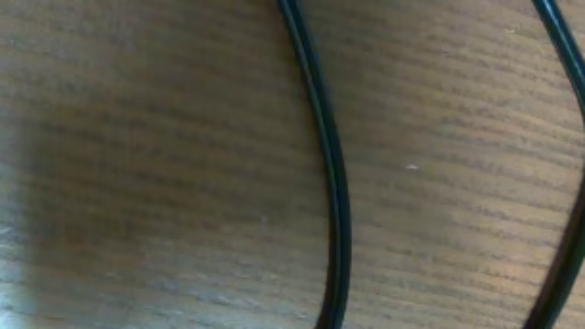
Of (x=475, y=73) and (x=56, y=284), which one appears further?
(x=475, y=73)

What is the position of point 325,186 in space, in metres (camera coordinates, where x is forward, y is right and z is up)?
(0.140, 0.007, -0.005)

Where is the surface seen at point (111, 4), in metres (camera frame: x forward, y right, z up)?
(0.128, -0.037, 0.032)

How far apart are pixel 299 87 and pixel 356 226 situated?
1.33 inches

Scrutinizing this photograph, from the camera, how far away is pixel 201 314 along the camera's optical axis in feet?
0.437

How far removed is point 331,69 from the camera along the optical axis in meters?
0.140

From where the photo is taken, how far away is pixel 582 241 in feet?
0.510

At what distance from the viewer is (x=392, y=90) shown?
0.143 meters

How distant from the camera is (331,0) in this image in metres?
0.139

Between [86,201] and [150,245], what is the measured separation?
0.052ft

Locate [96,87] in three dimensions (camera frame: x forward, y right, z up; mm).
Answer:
(127, -40, 16)

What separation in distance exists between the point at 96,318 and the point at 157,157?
0.036 m

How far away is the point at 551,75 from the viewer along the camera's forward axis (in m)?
0.153

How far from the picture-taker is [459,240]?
5.84 inches

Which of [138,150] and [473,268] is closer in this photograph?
[138,150]

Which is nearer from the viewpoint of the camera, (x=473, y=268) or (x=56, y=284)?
(x=56, y=284)

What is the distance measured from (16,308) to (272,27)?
0.262 feet

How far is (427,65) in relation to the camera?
0.145 meters

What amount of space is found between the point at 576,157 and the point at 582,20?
33mm

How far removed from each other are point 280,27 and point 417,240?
0.189 feet

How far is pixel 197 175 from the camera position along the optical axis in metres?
0.132
